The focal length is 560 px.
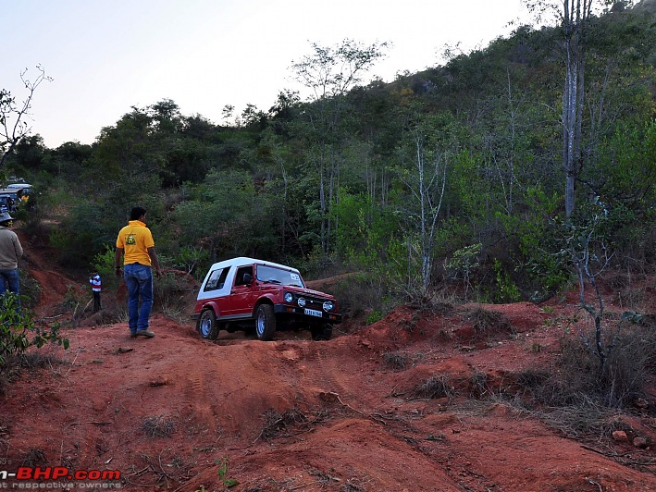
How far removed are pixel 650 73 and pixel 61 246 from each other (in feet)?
95.2

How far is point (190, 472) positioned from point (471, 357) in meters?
4.19

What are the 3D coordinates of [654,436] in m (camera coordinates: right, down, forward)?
(2.81, 1.64, 4.90)

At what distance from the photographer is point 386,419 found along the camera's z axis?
5.70 meters

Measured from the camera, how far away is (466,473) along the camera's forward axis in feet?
14.5

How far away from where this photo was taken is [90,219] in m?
28.3

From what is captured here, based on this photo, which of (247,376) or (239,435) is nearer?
(239,435)

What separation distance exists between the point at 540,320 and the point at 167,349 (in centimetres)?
561

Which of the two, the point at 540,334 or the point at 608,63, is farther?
the point at 608,63

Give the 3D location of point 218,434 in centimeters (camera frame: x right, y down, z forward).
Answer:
(-104, 179, 534)

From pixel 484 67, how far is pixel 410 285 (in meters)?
24.1

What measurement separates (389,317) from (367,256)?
25.9 ft

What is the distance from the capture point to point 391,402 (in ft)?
20.9

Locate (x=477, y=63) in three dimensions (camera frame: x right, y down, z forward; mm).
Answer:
(8078, -9858, 30502)

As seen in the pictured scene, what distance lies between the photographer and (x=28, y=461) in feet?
14.3

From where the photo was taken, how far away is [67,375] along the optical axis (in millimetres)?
6080

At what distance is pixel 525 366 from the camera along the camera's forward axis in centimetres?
666

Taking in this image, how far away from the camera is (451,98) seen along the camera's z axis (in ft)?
107

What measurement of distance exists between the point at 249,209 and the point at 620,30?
17.2 meters

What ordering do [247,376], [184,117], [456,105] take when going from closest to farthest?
1. [247,376]
2. [456,105]
3. [184,117]

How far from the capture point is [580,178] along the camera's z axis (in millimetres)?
15147

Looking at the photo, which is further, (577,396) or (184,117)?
(184,117)

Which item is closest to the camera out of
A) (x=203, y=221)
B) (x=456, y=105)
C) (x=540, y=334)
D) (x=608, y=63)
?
(x=540, y=334)
